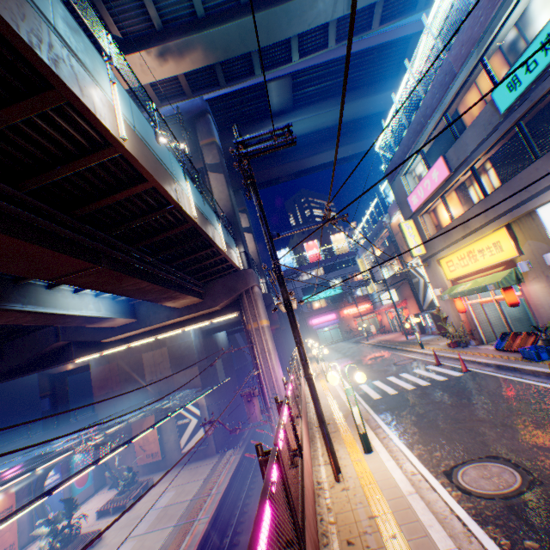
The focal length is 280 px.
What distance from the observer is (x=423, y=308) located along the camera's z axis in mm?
26109

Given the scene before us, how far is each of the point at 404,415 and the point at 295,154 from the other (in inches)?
1307

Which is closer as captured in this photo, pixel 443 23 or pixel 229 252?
pixel 443 23

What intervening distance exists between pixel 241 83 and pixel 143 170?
19.9 meters

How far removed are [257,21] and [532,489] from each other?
80.9 ft

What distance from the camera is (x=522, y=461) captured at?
556cm

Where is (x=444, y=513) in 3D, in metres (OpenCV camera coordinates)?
(2.96, 4.16, 4.80)

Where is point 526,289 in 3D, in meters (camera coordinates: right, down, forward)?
(10.60, 0.60, 11.59)

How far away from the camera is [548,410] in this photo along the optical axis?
23.5 feet

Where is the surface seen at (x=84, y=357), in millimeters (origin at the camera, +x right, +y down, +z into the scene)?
(-15931, 6869, 23016)

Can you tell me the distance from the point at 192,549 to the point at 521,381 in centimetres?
1805

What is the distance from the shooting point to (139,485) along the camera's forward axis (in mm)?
24234

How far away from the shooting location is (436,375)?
1287 cm

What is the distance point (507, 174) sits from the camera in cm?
1133

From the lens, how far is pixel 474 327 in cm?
1573

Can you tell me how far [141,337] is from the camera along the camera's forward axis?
74.5 feet

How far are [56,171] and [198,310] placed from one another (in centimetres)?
1499

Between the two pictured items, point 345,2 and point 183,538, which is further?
point 345,2

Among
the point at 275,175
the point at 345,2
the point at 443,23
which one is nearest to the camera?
the point at 443,23

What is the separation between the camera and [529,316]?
15602 mm

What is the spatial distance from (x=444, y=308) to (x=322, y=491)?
15514mm

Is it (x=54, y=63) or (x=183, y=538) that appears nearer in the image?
(x=54, y=63)

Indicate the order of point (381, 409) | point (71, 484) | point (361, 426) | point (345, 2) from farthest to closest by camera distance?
point (71, 484)
point (345, 2)
point (381, 409)
point (361, 426)
